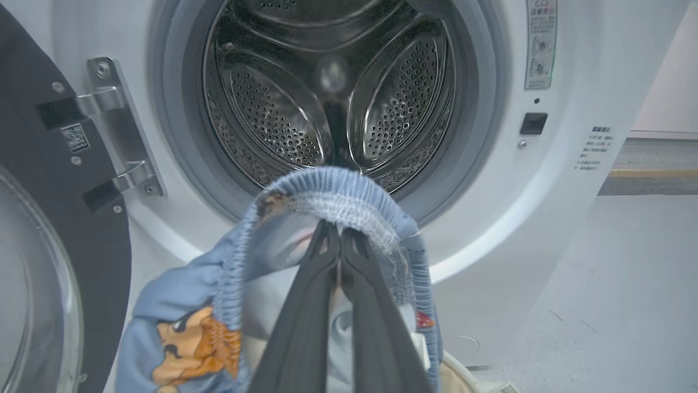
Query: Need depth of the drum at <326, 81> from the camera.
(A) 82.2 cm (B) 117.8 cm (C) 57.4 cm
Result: (C)
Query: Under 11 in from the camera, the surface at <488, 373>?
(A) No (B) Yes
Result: (A)
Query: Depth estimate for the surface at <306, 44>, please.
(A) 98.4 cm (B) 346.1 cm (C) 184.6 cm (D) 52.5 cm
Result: (D)
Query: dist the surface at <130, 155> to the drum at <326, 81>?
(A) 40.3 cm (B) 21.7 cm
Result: (A)
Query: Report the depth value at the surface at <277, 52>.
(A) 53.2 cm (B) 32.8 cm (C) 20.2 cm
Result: (A)
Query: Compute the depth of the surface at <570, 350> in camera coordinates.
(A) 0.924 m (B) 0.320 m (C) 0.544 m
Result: (C)
